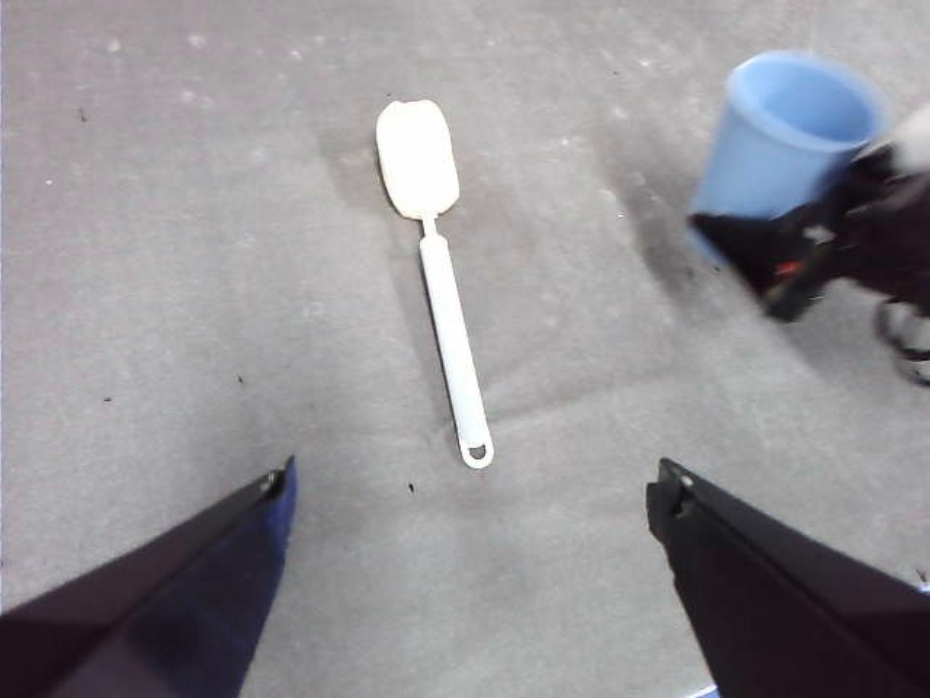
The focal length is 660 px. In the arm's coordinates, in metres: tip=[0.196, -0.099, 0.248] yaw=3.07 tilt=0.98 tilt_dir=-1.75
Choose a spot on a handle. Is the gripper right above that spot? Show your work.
Handle: pixel (475, 444)
Going straight down, the gripper lands at: (400, 679)
Offset right in the image ≈ 0.036 m
Offset up in the image ≈ 0.125 m
Image right, in the arm's axes = (cos(yaw), sin(yaw)) = (cos(3.07), sin(3.07)) = (-0.997, 0.072)
Image up, in the arm's axes = (-sin(yaw), cos(yaw)) = (-0.072, -0.997)
Move = offset right * image right + offset up * image up = 0.036 * (-0.997, 0.072) + 0.125 * (-0.072, -0.997) = (-0.045, -0.122) m
New position = tip + move = (0.196, -0.099) + (-0.045, -0.122) = (0.151, -0.221) m
Distance to move = sqrt((-0.045)^2 + (-0.122)^2) = 0.130 m
Lined up (within 0.02 m)? 0.130 >= 0.02, so no
